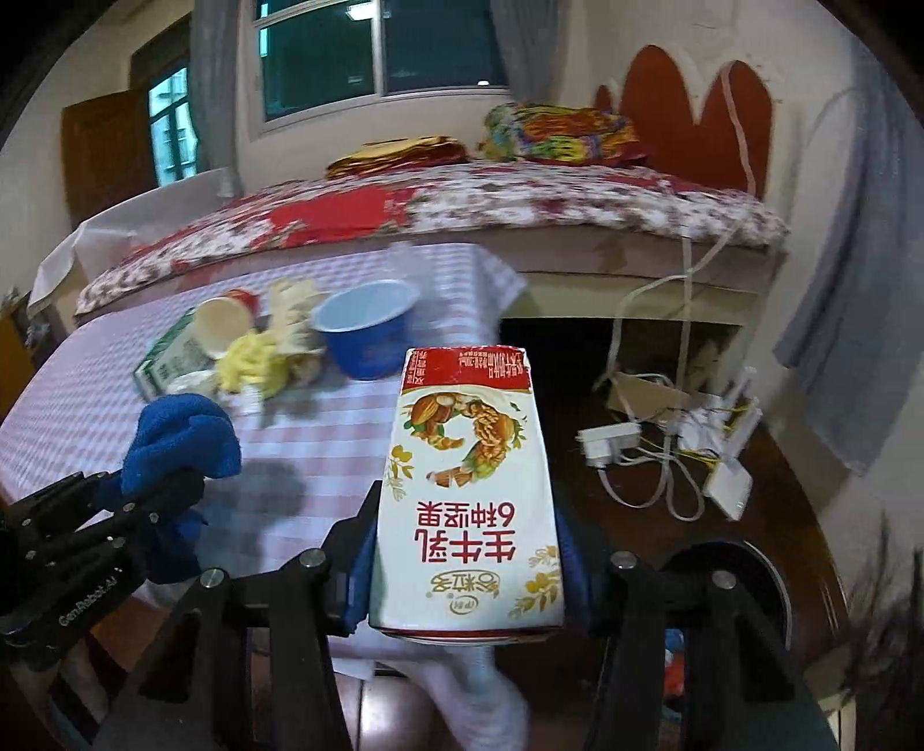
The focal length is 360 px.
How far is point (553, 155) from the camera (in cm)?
105.0
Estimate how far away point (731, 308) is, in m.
0.64
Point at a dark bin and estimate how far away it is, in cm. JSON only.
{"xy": [745, 572], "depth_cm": 31.5}
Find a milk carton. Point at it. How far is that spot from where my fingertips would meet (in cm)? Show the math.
Where the fingertips would meet: at (469, 496), depth ≈ 12.9 cm
Milk carton: at (468, 490), depth ≈ 10.0 cm
Ahead = object depth - fingertip depth = 10.0 - 12.9 = -2.9 cm
Right of the fingertips ≈ 0.0 cm
Down from the fingertips ≈ -1.0 cm
Straight-line distance = sqrt(ahead^2 + right^2 + down^2) = sqrt((-2.9)^2 + 0.0^2 + (-1.0)^2) = 3.1 cm
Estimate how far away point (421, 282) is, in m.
0.30
